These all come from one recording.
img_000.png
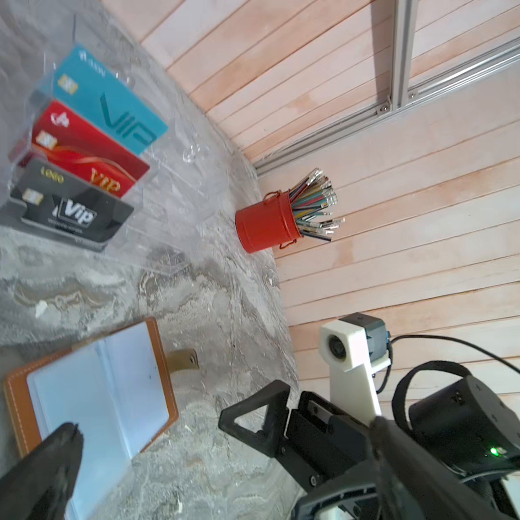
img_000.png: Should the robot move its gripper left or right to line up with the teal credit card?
left
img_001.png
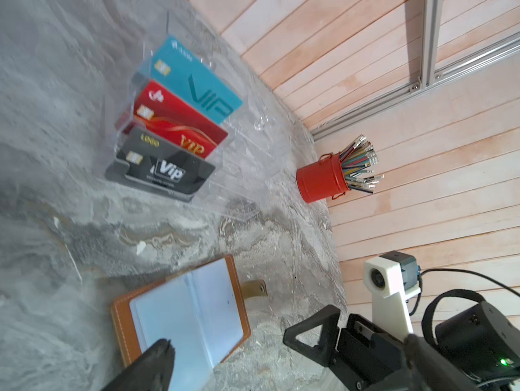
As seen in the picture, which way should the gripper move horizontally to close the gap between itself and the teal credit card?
left
